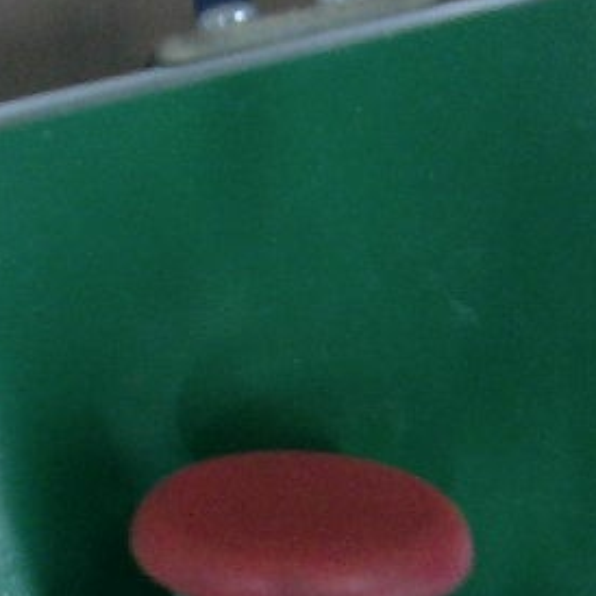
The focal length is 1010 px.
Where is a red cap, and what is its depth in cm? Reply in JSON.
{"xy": [288, 544], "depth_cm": 11.5}
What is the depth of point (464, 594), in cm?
14.1
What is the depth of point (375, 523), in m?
0.119
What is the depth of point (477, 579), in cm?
14.0
